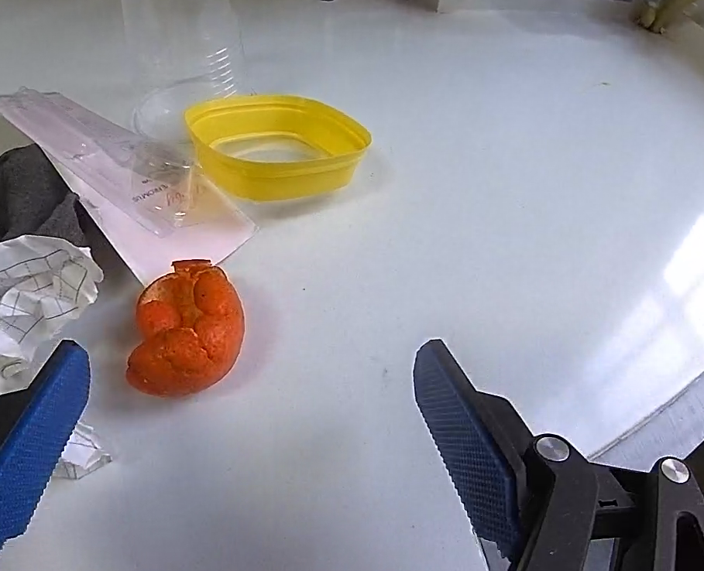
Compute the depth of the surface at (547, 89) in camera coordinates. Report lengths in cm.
Roughly 28.7 centimeters
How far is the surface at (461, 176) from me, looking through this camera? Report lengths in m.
Roughly 0.221 meters
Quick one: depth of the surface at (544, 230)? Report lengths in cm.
Roughly 20.6 centimeters
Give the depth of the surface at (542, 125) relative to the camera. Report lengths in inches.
Roughly 10.1 inches
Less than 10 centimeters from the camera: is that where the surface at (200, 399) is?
No
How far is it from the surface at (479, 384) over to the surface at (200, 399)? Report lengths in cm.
Roughly 9.3 centimeters
